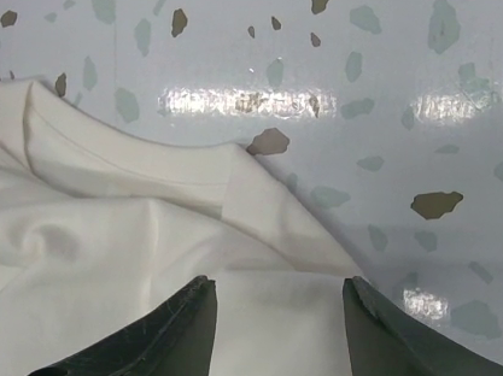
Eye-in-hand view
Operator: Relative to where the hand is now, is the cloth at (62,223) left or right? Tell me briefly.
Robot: My answer: left.
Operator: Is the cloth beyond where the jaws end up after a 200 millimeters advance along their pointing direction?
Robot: no
